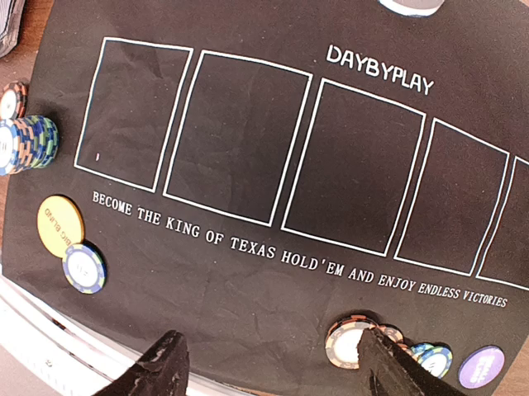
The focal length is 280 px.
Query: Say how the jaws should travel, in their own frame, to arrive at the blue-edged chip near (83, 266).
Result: left: 138 mm, then down: 30 mm, then forward: 75 mm
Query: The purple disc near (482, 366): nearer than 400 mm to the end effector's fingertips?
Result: yes
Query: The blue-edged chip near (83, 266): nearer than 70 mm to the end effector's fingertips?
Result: no
